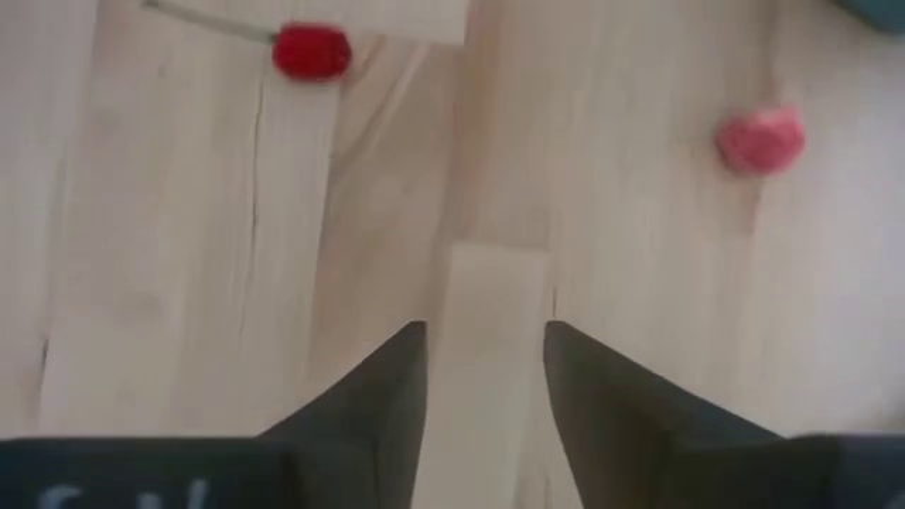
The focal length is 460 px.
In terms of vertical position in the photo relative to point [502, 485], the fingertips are further up.
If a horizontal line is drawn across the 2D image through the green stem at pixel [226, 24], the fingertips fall below it.
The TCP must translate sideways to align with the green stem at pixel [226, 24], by 9.6 centimeters left.
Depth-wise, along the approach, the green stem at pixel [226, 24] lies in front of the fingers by 9.9 centimeters.
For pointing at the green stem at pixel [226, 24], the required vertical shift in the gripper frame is up.
